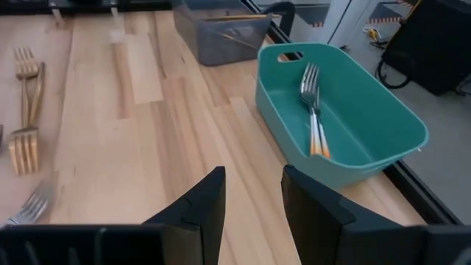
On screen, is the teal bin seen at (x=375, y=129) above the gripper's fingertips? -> Yes.
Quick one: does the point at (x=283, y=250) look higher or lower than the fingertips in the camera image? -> The point at (x=283, y=250) is lower in the camera image.
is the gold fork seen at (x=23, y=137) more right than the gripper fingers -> No
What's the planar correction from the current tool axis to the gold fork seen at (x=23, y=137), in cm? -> It's 24.8 centimetres to the left and 4.1 centimetres down in the gripper's frame.
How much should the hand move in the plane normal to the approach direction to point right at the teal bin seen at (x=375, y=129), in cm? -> In the gripper's frame, pointing the fingers straight at the teal bin seen at (x=375, y=129) calls for a shift of 17.4 centimetres to the right and 4.9 centimetres down.
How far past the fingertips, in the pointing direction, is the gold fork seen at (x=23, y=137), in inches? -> Approximately 5.9 inches.
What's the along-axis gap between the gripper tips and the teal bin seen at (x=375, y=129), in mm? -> Approximately 198 millimetres.
